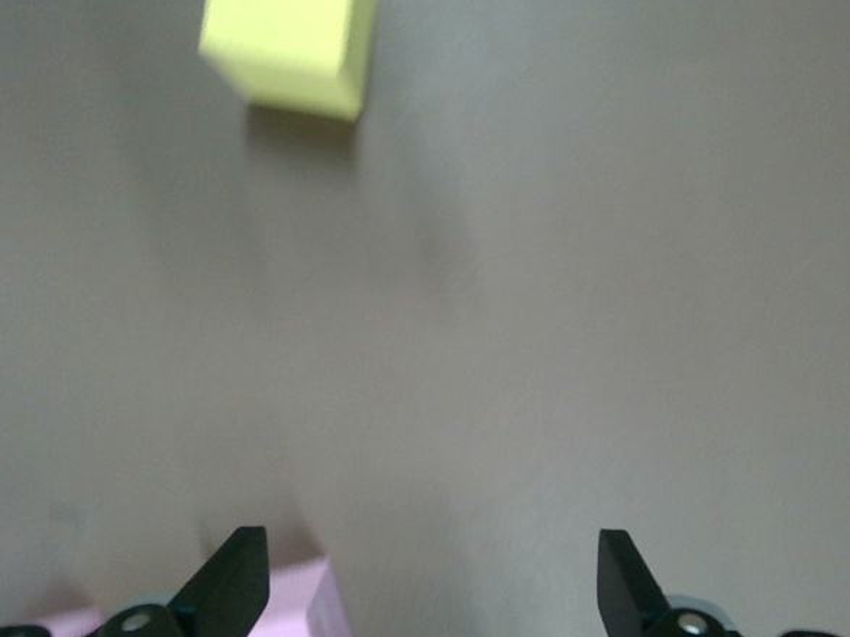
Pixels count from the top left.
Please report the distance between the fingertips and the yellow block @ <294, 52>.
21.6 centimetres.
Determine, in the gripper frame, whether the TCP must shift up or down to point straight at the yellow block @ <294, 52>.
Up.
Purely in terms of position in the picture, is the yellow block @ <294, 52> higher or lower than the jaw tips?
Higher.
